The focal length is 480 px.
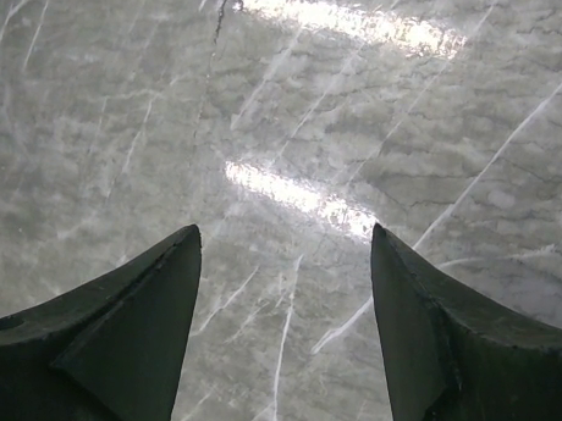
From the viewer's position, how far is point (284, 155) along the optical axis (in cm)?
23.1

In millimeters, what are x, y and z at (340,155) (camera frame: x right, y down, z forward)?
(27, -25, 218)

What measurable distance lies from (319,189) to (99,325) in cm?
15.6

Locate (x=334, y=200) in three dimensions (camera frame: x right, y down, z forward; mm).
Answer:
(25, -5, 223)

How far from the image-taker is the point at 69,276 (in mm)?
316

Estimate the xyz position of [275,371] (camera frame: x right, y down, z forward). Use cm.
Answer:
(-0.3, 8.3, 25.2)

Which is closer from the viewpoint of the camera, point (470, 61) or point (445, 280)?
point (445, 280)

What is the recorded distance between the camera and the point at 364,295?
0.22 metres

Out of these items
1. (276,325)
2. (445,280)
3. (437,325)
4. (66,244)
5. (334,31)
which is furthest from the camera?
(66,244)

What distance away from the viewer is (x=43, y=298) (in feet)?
1.09

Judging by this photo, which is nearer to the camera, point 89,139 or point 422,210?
point 422,210

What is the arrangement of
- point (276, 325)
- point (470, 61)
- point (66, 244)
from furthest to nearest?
point (66, 244) → point (276, 325) → point (470, 61)

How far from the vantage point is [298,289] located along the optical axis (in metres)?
0.24

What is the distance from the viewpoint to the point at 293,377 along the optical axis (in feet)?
0.81

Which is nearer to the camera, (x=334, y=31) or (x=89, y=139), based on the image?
(x=334, y=31)

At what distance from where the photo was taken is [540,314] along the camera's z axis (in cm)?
18.9

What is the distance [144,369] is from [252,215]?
0.484 ft

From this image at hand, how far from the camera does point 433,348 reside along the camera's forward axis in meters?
0.08

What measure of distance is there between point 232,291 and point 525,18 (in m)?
0.18

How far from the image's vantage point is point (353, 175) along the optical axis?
21.6 centimetres

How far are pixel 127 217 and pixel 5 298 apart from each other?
13.8 cm

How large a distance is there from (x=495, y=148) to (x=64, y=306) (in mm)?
164
